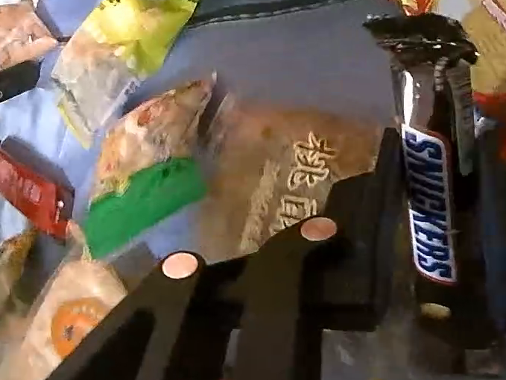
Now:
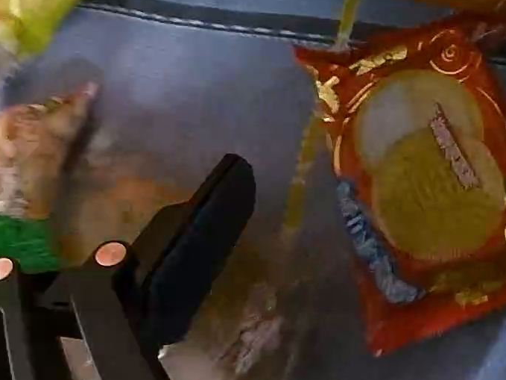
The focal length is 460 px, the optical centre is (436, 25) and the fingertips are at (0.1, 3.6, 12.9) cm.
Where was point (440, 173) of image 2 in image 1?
[496, 33]
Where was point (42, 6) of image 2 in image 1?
[157, 27]
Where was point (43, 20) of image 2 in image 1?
[158, 39]
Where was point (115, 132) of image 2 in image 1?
[241, 98]
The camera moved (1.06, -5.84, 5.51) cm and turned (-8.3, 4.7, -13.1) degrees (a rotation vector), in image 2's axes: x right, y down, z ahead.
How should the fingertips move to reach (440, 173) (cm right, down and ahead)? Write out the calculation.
Same point in image 1: (496, 33)
Lens distortion: small
Without the rotation = (496, 33) rotated by (8.3, -4.7, 13.1) degrees = (463, -24)
Shift in y = -24 - 173 = -197 px
Pixels from centre = -24 - 25 = -49 px
Depth = (focal length · move down - pixels from centre · move ahead) / shift = (460 · (-5.84) - (-49) · 5.51) / (-197) = (-2686.4 - (-269.99)) / (-197) = -2416.41 / (-197) = 12.3 cm
Right of the camera = (x - centre x) · depth / focal length = (440 - 436) · 12.3 / 460 = 0.1 cm
Down from the camera = (y - centre y) · depth / focal length = (173 - 25) · 12.3 / 460 = 4.0 cm
From the fingertips = (right, down, depth) - fingertips = (0.1, 4.0, 12.3) - (0.1, 3.6, 12.9) = (0.0, 0.4, -0.6) cm
Would the fingertips close on that exact spot? yes
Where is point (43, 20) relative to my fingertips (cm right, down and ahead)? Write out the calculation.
Same point in image 1: (158, 39)
Lens distortion: too large to triangulate
Depth by eye ≈ 14.8 cm
Right of the camera ≈ -17.4 cm
Down from the camera ≈ -0.2 cm
From the fingertips = (right, down, depth) - fingertips = (-17.4, -0.2, 14.8) - (0.1, 3.6, 12.9) = (-17.5, -3.8, 1.9) cm
Would the fingertips close on that exact spot? no
